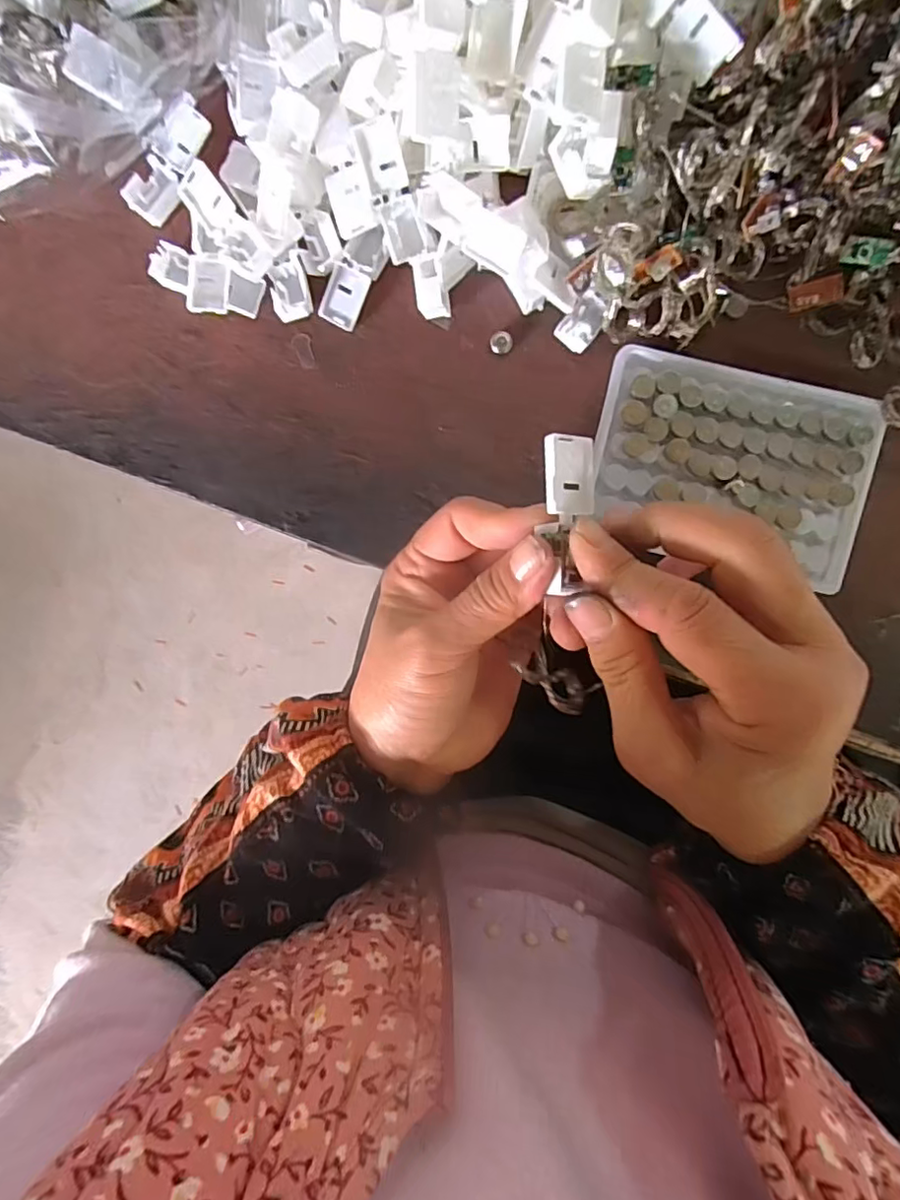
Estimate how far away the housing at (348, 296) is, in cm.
29.3
